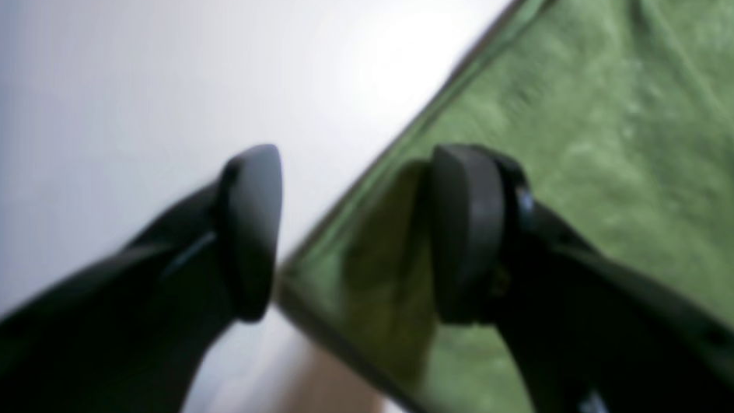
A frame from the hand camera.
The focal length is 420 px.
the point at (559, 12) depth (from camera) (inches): 5.3
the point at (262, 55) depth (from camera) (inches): 4.5
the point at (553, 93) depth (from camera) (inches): 5.3
